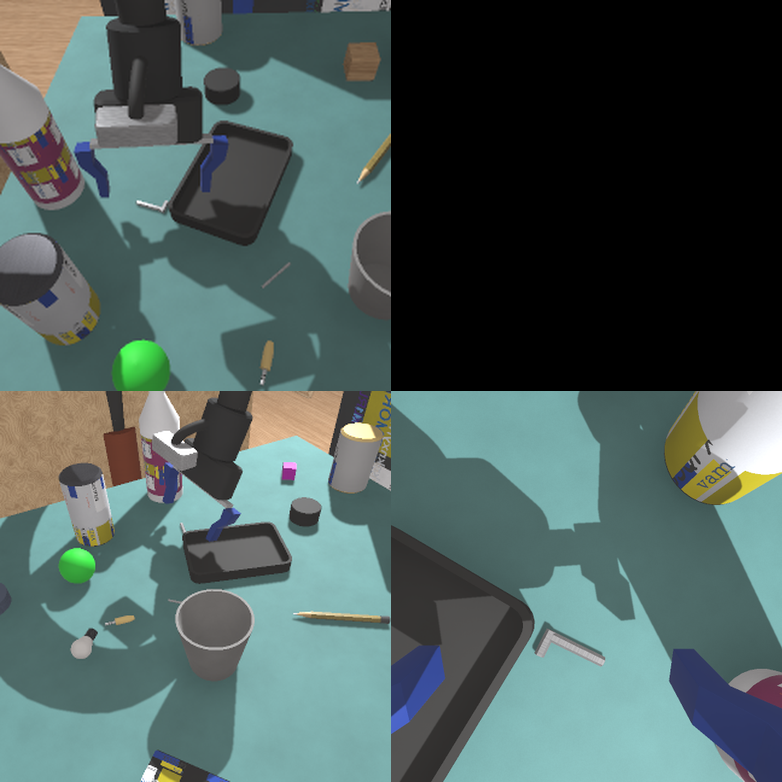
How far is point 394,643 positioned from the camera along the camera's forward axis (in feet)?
0.42

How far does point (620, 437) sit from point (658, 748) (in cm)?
19.7

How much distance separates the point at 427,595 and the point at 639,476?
0.15 metres

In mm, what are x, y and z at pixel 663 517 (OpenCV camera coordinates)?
(50, -45, 160)

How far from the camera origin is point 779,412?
9.4 centimetres

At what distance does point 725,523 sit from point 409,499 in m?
0.20

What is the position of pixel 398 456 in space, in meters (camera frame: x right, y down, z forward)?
(-0.110, -0.076, 0.141)

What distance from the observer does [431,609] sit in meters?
0.13

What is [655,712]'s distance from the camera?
14.8cm

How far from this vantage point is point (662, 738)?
0.15m

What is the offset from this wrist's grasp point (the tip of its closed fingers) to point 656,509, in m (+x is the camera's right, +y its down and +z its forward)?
(0.060, -0.087, 0.045)

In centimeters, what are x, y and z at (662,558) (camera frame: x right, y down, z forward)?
(4.9, -1.8, 15.8)

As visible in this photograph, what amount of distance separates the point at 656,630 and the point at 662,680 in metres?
0.03

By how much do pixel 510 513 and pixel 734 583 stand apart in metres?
0.15

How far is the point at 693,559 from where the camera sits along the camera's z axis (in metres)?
0.16

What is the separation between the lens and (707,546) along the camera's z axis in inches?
6.42

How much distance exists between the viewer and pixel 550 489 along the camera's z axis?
15.2 centimetres

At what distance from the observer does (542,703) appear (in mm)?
140

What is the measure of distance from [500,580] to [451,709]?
0.244 ft
